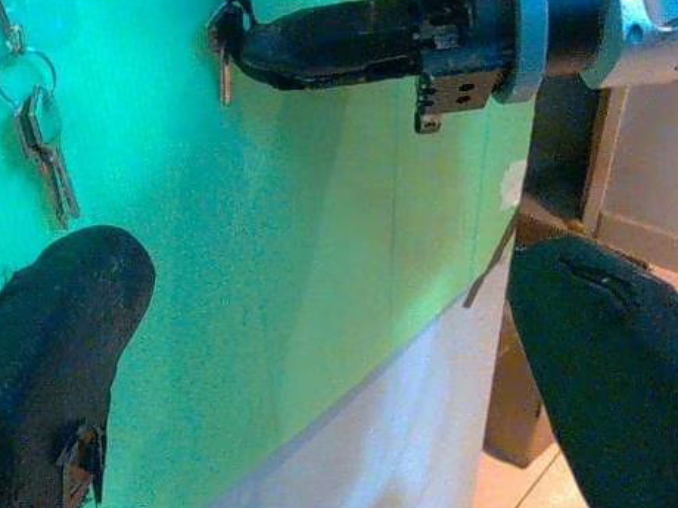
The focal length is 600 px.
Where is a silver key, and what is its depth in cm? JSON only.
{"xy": [39, 114], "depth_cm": 19.7}
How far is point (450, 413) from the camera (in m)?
0.57
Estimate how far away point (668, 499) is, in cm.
6.5
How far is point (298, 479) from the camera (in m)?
0.42
